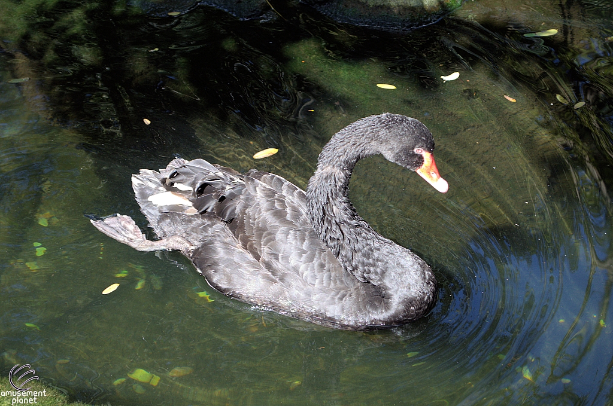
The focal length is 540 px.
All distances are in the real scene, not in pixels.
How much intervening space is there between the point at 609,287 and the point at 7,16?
8192 millimetres

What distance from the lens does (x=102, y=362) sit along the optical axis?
3936 mm

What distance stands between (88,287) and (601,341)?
4029 mm

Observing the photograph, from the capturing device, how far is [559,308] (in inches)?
169

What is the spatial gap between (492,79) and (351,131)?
3.50 metres

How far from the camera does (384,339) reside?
417 centimetres

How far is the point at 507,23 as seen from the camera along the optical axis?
778cm

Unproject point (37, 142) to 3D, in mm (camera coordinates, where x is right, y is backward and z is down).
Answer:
(-2856, -5758, -648)

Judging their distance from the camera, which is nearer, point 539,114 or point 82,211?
point 82,211

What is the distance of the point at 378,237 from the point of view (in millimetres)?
4367

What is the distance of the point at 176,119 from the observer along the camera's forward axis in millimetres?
6105

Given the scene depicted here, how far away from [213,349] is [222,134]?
2.64 m

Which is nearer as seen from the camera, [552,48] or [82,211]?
[82,211]

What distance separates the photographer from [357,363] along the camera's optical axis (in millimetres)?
4004

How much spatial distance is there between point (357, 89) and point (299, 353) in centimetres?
365

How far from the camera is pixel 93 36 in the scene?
7.46m

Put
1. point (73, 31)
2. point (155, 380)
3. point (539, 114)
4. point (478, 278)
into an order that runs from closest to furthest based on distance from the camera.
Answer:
point (155, 380) < point (478, 278) < point (539, 114) < point (73, 31)

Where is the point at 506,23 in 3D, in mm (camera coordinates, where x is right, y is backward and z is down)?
(2875, -7789, -2587)

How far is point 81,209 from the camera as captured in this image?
16.6 ft

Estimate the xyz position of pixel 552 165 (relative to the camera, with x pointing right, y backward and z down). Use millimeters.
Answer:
(2535, -5598, -389)

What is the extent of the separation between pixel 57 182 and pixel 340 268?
297 cm

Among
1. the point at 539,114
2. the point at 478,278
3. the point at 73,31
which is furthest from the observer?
the point at 73,31

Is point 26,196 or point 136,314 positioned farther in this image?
point 26,196
